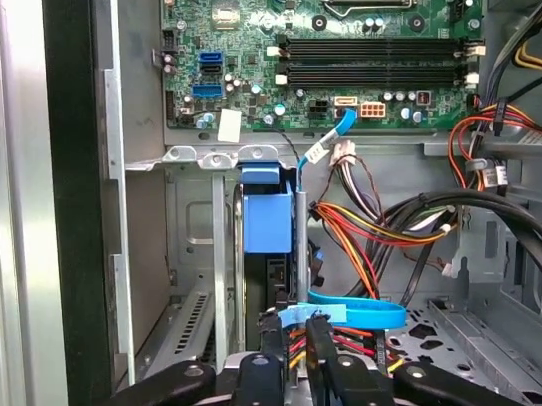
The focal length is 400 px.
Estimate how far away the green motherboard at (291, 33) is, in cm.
31.1
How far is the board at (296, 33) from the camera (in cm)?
31.2
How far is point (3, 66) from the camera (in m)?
0.327
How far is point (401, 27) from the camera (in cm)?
30.6
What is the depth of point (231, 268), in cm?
18.5
